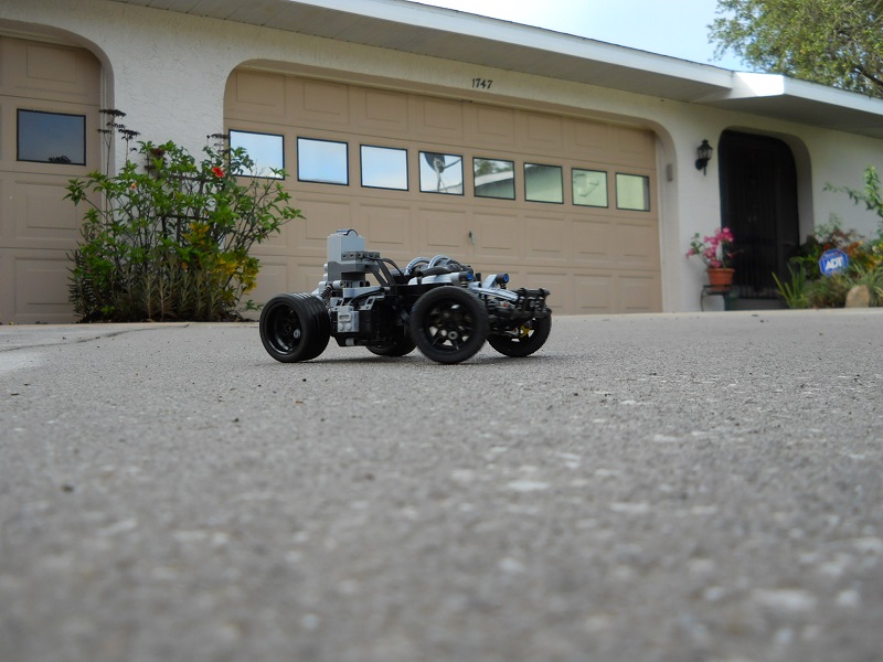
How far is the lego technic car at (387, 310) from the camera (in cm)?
77.6
